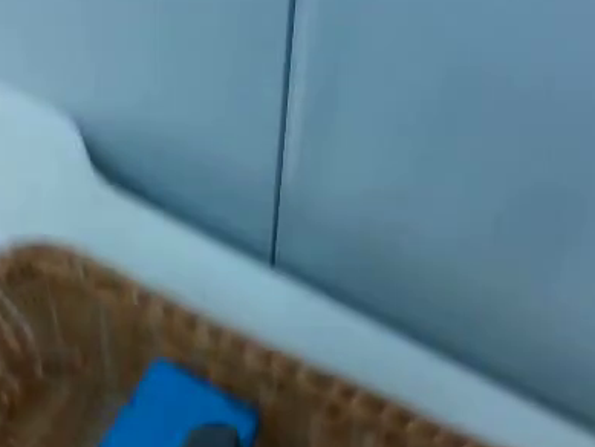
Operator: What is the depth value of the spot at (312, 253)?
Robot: Looks like 0.526 meters.
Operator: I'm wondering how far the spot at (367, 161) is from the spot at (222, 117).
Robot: ~0.080 meters
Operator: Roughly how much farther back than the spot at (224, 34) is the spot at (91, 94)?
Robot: Around 0.089 meters deeper.
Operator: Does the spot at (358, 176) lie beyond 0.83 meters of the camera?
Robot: No
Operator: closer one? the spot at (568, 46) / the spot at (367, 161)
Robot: the spot at (568, 46)
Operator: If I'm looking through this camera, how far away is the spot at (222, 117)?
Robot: Somewhere near 0.469 meters.
